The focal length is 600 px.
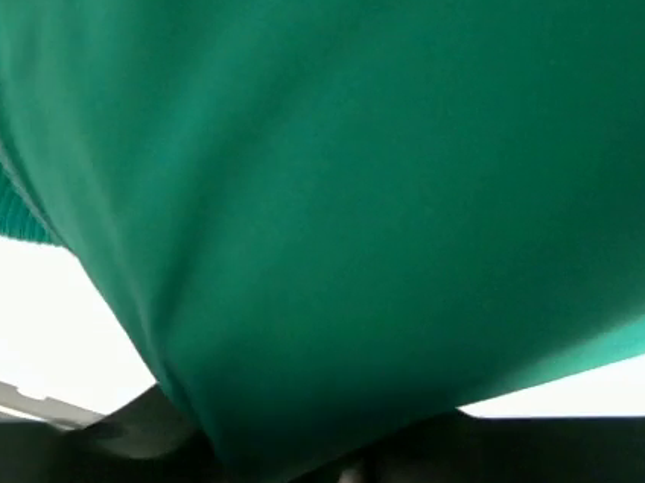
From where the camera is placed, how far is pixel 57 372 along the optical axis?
0.18m

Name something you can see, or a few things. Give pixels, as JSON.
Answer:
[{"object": "green fabric", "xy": [379, 157]}]

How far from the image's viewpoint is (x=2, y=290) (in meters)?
0.15

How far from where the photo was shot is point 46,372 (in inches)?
7.29

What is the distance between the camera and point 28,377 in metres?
0.19

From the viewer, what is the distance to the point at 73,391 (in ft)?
0.64
